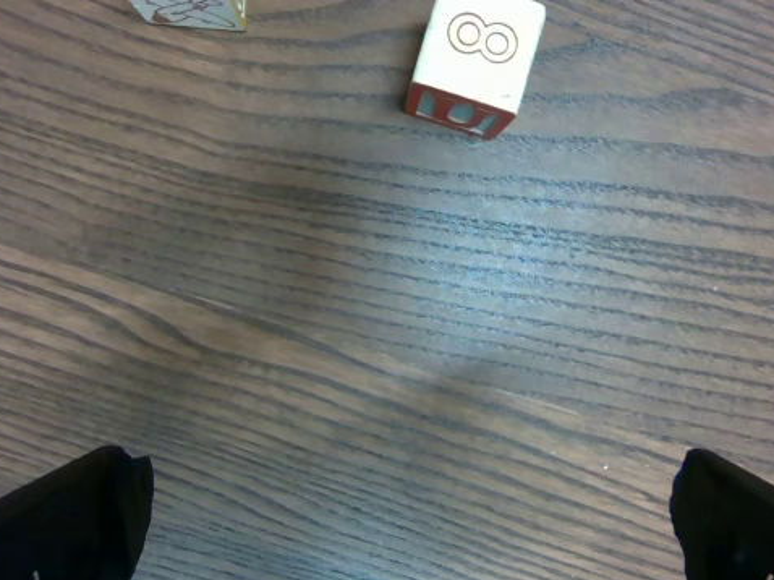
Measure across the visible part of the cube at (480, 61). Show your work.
Actual size ≈ 2.9 cm
Edges: (423, 44), (528, 75)
Size in pixels = √((528 - 423)² + (75 - 44)²) = 109 px
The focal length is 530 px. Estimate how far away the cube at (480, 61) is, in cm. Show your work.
Distance from the camera = focal length · actual size / size in pixels = 530 · 2.9 / 109 = 14.1 cm
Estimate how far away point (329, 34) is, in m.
0.17
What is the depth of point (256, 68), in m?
0.17
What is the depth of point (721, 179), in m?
0.18
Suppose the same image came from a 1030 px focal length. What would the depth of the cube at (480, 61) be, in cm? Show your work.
Distance from the camera = focal length · actual size / size in pixels = 1030 · 2.9 / 109 = 27.4 cm
